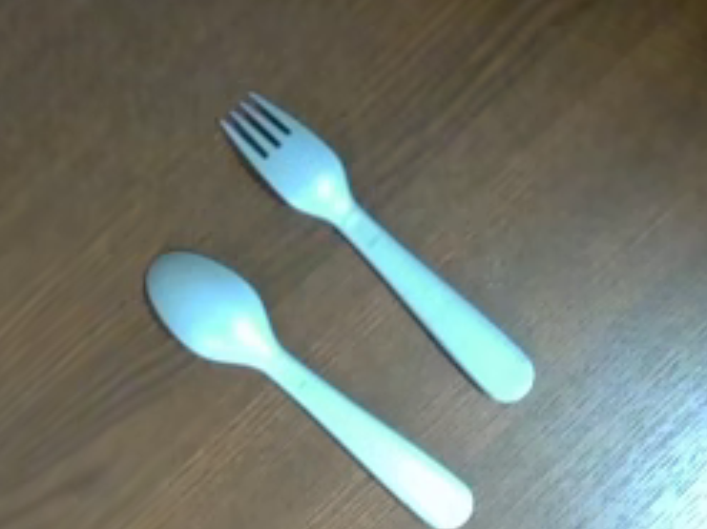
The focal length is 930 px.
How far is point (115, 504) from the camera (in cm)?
36.6
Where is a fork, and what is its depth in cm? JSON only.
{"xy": [279, 144], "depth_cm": 35.4}
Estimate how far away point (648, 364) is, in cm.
38.6
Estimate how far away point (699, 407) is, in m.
0.39
